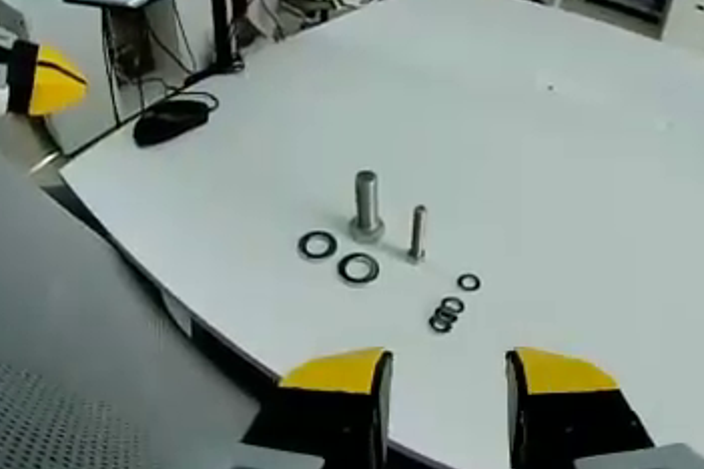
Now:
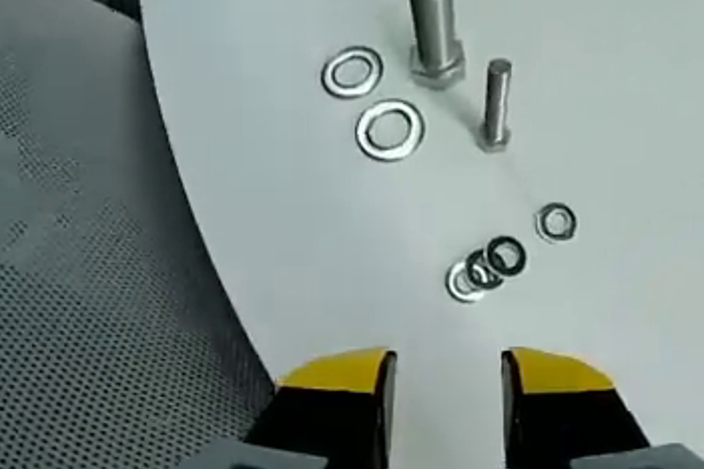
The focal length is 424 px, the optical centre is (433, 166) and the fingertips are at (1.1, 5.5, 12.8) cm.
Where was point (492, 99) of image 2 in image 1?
[417, 231]
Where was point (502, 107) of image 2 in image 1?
[421, 234]
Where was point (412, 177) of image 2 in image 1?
[379, 289]
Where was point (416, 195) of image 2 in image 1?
[386, 297]
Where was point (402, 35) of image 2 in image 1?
[338, 217]
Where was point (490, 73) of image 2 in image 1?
[415, 214]
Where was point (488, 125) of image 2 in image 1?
[414, 248]
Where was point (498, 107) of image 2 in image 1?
[419, 235]
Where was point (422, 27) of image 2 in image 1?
[361, 207]
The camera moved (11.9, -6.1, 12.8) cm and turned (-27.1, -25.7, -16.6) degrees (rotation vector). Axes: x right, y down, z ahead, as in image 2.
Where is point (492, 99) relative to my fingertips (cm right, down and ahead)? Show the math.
Same point in image 1: (417, 231)
Lens distortion: small
Without the rotation = (417, 231) rotated by (27.1, 25.7, 16.6) degrees = (634, 44)
Parallax in x = 634 - 492 = 142 px
Pixels from centre = 634 - 433 = 201 px
Depth = (focal length * move right - pixels from centre * move ahead) / parallax = (424 * 11.9 - 201 * 12.8) / 142 = (5045.6 - 2572.8) / 142 = 2472.8 / 142 = 17.4 cm
Right of the camera = (x - centre x) * depth / focal length = (492 - 433) * 17.4 / 424 = 2.4 cm
Down from the camera = (y - centre y) * depth / focal length = (99 - 166) * 17.4 / 424 = -2.7 cm
From the fingertips = (right, down, depth) - fingertips = (2.4, -2.7, 17.4) - (1.1, 5.5, 12.8) = (1.3, -8.2, 4.6) cm
Is that point where the fingertips would close? no
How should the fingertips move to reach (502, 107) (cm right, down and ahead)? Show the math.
Same point in image 1: (421, 234)
Lens distortion: small
Without the rotation = (421, 234) rotated by (27.1, 25.7, 16.6) degrees = (637, 49)
Parallax in x = 637 - 502 = 135 px
Pixels from centre = 637 - 433 = 204 px
Depth = (focal length * move right - pixels from centre * move ahead) / parallax = (424 * 11.9 - 204 * 12.8) / 135 = (5045.6 - 2611.2) / 135 = 2434.4 / 135 = 18.0 cm
Right of the camera = (x - centre x) * depth / focal length = (502 - 433) * 18.0 / 424 = 2.9 cm
Down from the camera = (y - centre y) * depth / focal length = (107 - 166) * 18.0 / 424 = -2.5 cm
From the fingertips = (right, down, depth) - fingertips = (2.9, -2.5, 18.0) - (1.1, 5.5, 12.8) = (1.8, -8.0, 5.2) cm
Is that point where the fingertips would close? no
